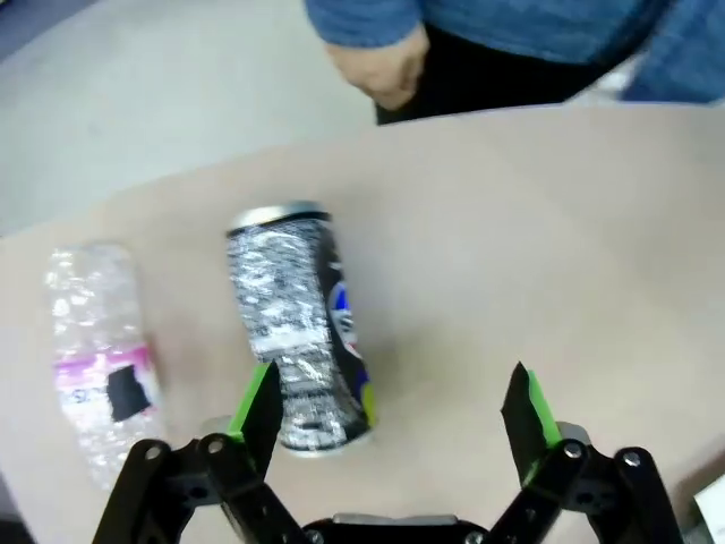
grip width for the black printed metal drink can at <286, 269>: 2.0 inches
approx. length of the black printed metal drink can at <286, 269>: 4.4 inches
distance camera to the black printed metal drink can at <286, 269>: 6.8 inches
